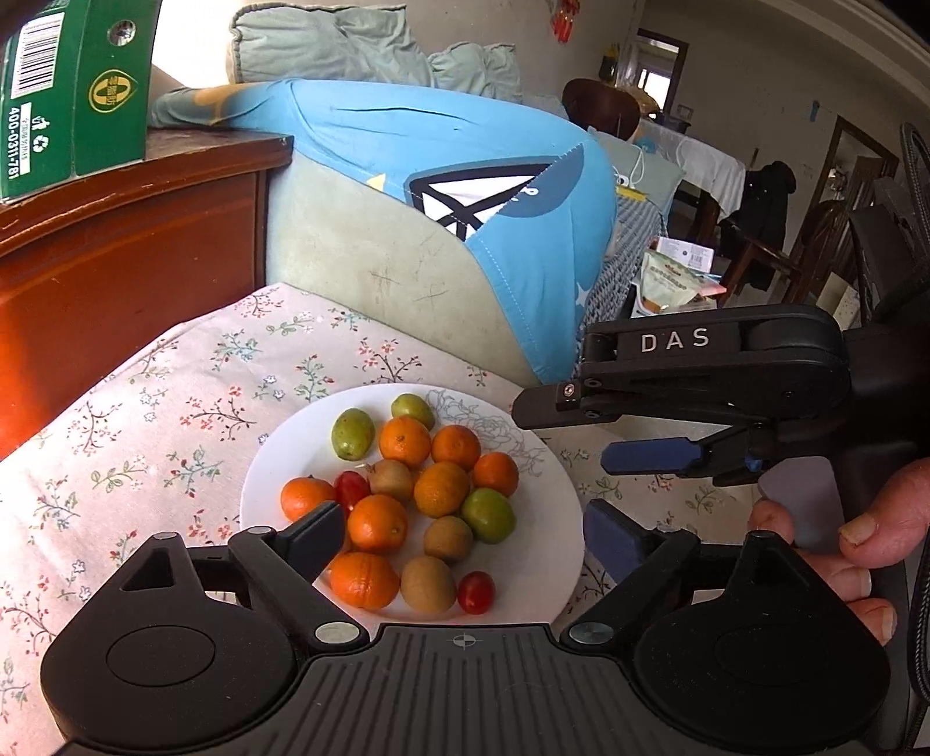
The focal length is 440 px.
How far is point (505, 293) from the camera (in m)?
0.32
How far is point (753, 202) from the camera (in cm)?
178.2
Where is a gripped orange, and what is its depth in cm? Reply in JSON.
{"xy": [405, 442], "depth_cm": 25.8}
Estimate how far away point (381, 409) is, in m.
0.30
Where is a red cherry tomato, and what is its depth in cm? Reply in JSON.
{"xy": [476, 589], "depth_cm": 20.3}
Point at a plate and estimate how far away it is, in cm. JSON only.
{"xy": [534, 568], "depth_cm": 23.2}
